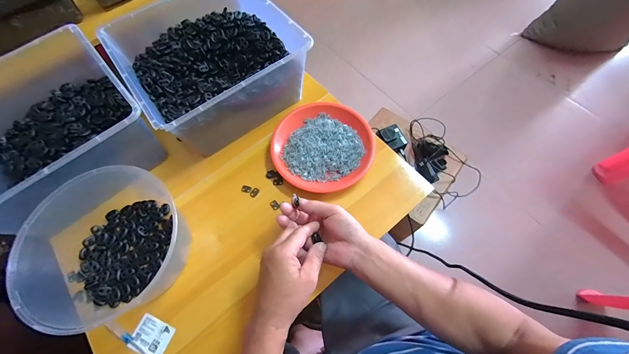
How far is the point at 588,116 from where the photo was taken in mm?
1121

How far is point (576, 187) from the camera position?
3.388 feet

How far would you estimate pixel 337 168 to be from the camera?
1.641ft

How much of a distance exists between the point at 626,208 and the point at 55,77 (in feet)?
5.710

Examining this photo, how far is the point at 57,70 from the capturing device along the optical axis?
1.760ft

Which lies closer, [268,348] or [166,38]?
[268,348]

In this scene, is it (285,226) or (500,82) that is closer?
(285,226)

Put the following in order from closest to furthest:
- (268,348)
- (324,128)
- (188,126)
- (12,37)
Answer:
1. (268,348)
2. (188,126)
3. (324,128)
4. (12,37)

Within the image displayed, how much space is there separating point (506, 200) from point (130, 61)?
1.196m

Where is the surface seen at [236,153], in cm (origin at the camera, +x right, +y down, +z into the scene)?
(-17.8, -5.3, 60.3)

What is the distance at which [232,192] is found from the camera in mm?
500

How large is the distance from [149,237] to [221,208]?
0.422 feet

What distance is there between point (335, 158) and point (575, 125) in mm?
1272

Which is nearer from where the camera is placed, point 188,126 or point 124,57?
point 188,126

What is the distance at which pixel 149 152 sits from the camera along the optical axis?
51.4cm

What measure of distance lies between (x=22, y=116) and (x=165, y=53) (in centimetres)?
32.1

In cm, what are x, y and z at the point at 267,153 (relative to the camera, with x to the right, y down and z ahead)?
(-9.4, -4.7, 52.5)

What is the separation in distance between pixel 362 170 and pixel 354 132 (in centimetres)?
8.3

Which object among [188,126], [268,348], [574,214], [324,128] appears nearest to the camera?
[268,348]

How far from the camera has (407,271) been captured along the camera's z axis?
0.360 m

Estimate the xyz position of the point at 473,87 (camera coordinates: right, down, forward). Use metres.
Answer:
(0.803, -0.453, 1.338)

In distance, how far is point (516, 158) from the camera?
1.153m

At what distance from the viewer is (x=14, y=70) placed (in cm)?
50.2
